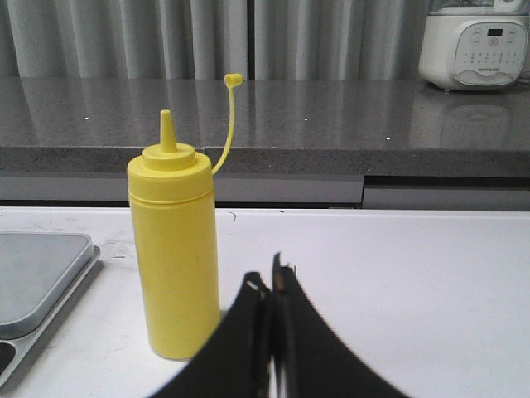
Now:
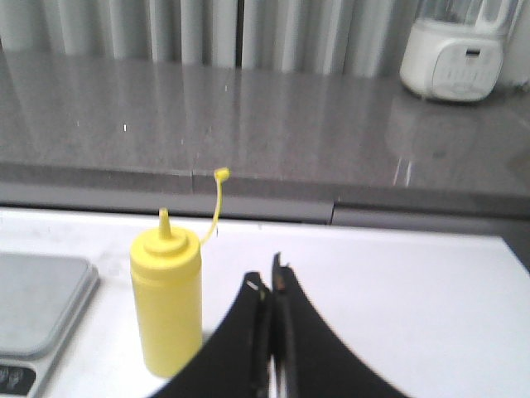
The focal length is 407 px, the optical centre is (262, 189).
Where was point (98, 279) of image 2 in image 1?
[100, 261]
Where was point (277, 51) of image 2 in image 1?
[290, 61]
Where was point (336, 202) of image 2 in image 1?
[366, 177]
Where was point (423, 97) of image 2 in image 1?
[447, 88]
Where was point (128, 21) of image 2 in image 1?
[141, 42]
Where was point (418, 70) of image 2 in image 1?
[438, 60]
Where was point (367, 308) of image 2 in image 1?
[415, 278]
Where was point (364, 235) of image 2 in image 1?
[401, 212]
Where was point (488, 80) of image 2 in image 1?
[514, 62]
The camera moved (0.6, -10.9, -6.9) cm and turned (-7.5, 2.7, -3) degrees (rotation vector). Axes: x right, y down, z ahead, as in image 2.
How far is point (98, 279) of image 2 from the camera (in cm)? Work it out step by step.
In image 1: (100, 261)
Lens distortion: small
Corrected for the turn = (100, 261) rotated by (7.5, -2.7, 3) degrees = (77, 199)
Parallax in y = 199 − 279 = -80 px
Pixels from centre = 199 − 189 = 10 px
Depth = (focal length × move down − pixels from centre × move ahead) / parallax = (407 × (-10.9) − 10 × (-6.9)) / (-80) = (-4436.3 − (-69)) / (-80) = -4367.3 / (-80) = 54.6 cm
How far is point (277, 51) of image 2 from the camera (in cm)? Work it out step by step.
In image 1: (290, 61)
Lens distortion: small
Corrected for the turn = (290, 61) rotated by (7.5, -2.7, 3) degrees = (280, 1)
Parallax in y = 1 − 51 = -50 px
Pixels from centre = 1 − 189 = -188 px
Depth = (focal length × move down − pixels from centre × move ahead) / parallax = (407 × (-10.9) − (-188) × (-6.9)) / (-50) = (-4436.3 − 1297.2) / (-50) = -5733.5 / (-50) = 114.7 cm
